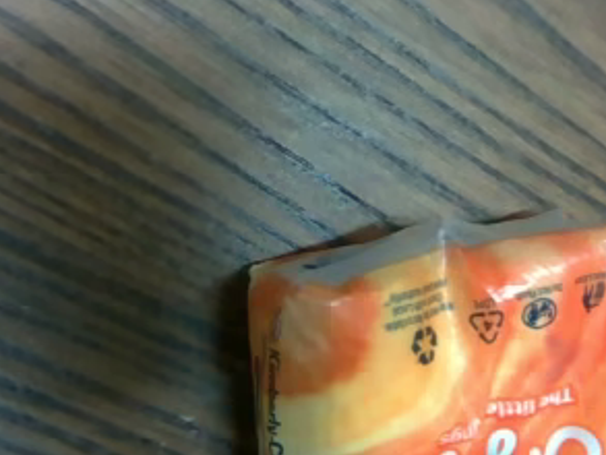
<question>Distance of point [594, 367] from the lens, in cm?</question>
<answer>8.9 centimeters.</answer>
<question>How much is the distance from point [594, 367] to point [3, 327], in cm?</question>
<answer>8.0 centimeters.</answer>
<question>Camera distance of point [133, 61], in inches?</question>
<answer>3.7 inches.</answer>
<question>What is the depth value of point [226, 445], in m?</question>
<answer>0.098 meters.</answer>
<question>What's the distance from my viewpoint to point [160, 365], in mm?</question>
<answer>96 millimeters.</answer>
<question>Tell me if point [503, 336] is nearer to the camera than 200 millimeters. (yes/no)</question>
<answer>Yes.</answer>
